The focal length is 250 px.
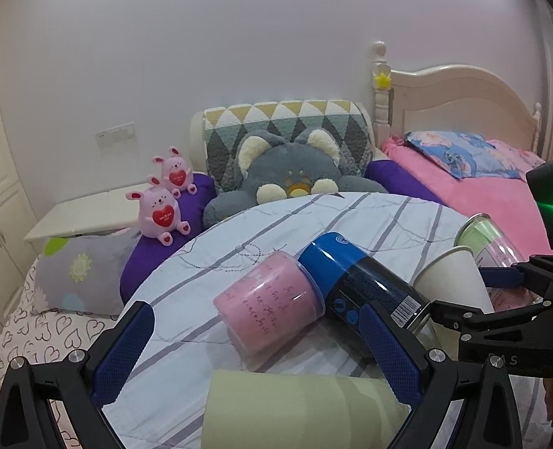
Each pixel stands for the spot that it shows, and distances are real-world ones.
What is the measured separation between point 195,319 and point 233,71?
40.91 inches

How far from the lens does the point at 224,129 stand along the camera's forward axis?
89.5cm

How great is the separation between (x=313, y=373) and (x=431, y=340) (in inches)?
4.42

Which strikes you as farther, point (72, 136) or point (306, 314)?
point (72, 136)

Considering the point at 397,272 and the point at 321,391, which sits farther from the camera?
the point at 397,272

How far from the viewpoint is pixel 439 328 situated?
0.15 meters

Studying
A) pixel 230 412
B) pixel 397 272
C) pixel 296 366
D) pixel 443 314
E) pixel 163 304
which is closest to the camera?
pixel 230 412

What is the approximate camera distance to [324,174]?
82.1 centimetres

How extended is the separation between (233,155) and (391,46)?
0.94 meters

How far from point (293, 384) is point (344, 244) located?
0.409 feet

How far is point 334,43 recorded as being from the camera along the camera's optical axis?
2.851ft

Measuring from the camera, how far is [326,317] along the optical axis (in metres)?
0.19

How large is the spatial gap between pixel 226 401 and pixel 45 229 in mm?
1434

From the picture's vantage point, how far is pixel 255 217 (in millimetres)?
356

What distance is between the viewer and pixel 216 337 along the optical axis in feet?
0.65

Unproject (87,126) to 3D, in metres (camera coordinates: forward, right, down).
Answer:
(0.937, -0.971, -0.526)

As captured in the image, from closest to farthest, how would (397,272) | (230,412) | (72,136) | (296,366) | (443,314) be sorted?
(230,412) → (443,314) → (296,366) → (397,272) → (72,136)

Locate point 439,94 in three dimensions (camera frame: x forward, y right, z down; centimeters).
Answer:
(96.5, 87.5, -68.1)

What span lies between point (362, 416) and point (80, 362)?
0.12m

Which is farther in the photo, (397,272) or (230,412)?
(397,272)

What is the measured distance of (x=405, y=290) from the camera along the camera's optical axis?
0.16 meters

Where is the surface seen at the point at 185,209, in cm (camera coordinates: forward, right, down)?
(68.0, -26.1, -4.5)

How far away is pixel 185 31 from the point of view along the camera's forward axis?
778 mm
